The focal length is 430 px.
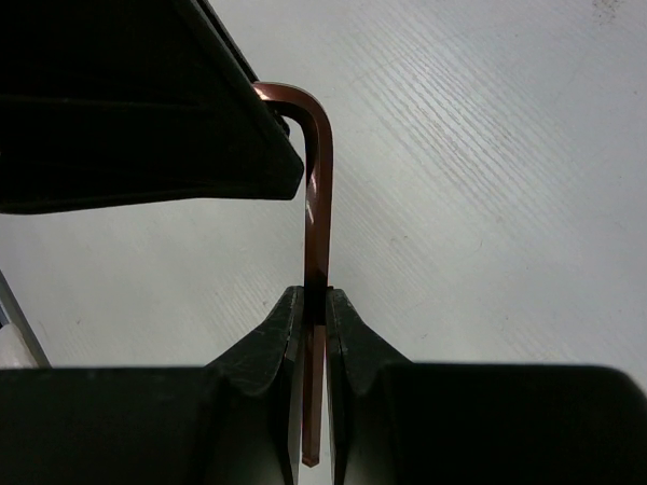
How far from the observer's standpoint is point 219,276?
0.286m

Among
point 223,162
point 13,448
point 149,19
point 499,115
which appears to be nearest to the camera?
point 13,448

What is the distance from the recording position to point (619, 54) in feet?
0.752

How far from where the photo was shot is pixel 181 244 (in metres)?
0.297

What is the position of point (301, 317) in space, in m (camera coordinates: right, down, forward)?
(-0.006, 0.022, 0.124)

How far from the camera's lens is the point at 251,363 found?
0.080 metres

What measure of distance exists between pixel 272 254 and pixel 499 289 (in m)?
0.138

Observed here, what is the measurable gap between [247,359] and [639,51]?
264 mm

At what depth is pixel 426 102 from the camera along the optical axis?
0.841ft

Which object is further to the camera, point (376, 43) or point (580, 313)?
point (376, 43)

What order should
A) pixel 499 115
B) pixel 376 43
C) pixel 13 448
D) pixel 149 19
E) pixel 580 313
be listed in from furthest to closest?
1. pixel 376 43
2. pixel 499 115
3. pixel 580 313
4. pixel 149 19
5. pixel 13 448

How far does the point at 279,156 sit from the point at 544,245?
7.08 inches

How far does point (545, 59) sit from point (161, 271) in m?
0.278

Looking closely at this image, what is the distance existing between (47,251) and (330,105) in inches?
9.90

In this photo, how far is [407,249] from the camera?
252mm

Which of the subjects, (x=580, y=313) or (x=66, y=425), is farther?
(x=580, y=313)

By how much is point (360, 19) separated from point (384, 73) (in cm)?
4.2

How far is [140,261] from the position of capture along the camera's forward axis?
306 millimetres

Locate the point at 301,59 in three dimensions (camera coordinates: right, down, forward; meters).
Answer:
(-0.015, -0.123, 0.283)

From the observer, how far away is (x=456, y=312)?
0.241 meters

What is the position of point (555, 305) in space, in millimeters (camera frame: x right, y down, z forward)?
(124, 33, 227)

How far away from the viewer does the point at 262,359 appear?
83mm

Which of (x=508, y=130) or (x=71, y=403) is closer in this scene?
(x=71, y=403)
